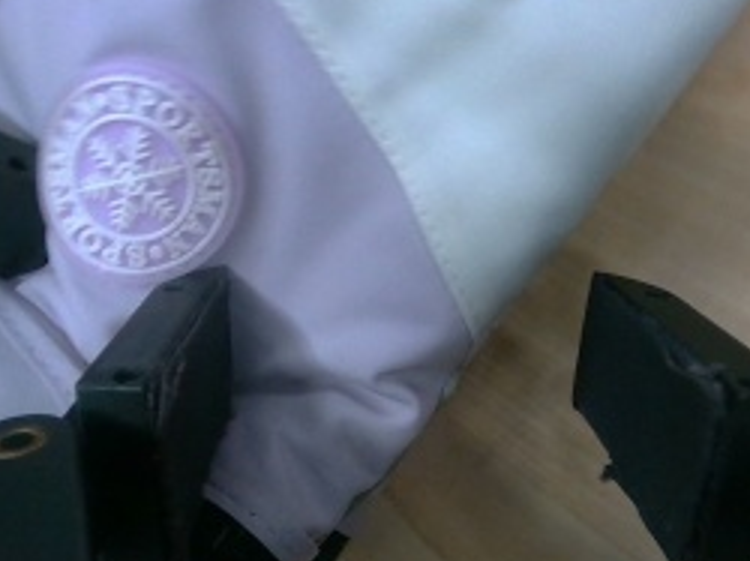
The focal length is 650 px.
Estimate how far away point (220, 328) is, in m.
0.089
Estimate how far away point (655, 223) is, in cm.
12.9
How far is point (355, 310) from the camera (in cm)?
9.2
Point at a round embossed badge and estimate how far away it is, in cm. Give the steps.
Pixel: (142, 160)
Edge pixels: (95, 265), (186, 83)
Apparent size = sqrt((186 - 95)^2 + (265 - 83)^2) = 203 px
True size: about 3.1 cm
Distance from the camera = focal length * true size / apparent size = 650 * 3.1 / 203 = 9.9 cm
